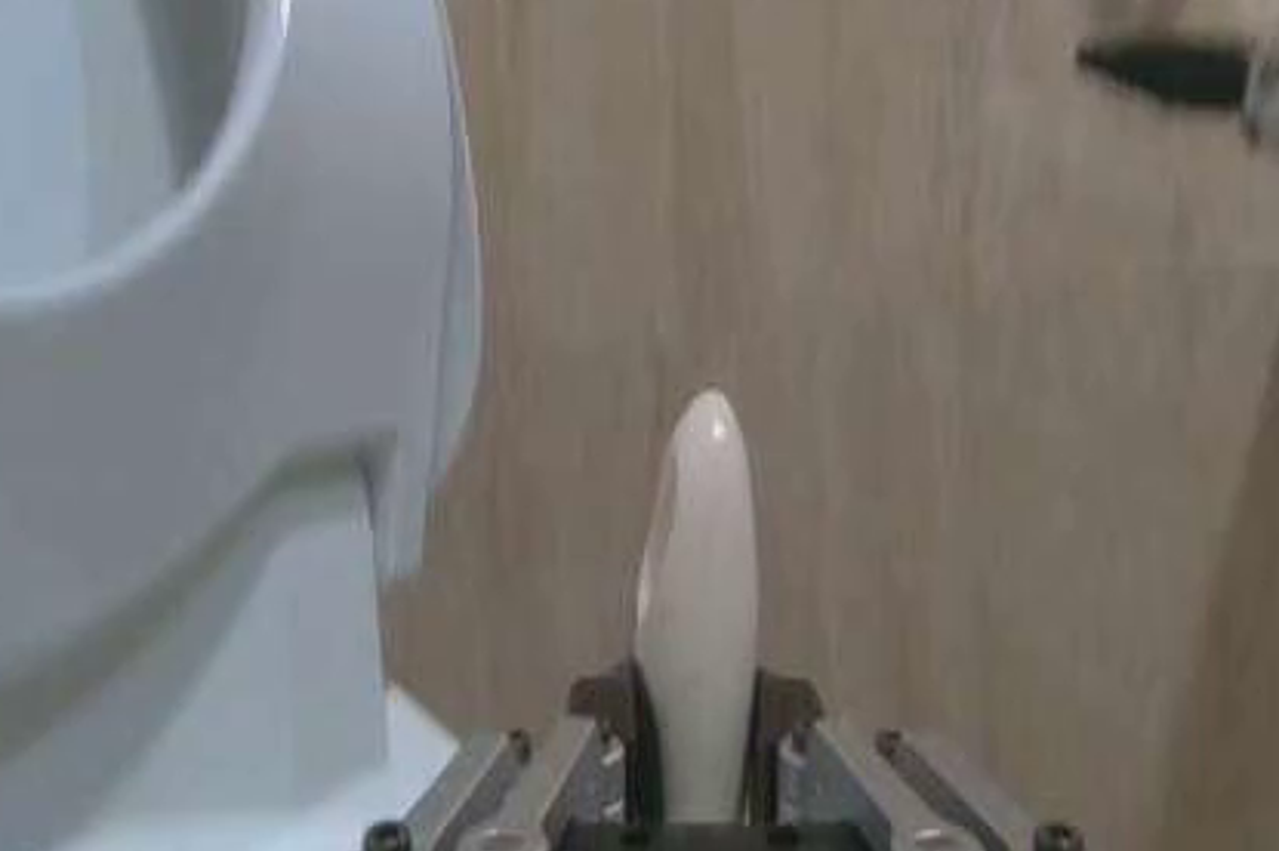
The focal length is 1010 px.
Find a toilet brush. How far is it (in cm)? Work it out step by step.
Position in the image: (698, 553)
Edges: (637, 603), (760, 608)
Size in pixels = sqrt((760 - 637)**2 + (608 - 603)**2) = 123 px
Real size ~ 2.4 cm
Distance = focal length * real size / size in pixels = 1010 * 2.4 / 123 = 19.7 cm
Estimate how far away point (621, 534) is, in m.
0.648
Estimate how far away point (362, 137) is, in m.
0.321
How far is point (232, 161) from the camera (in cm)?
26.8
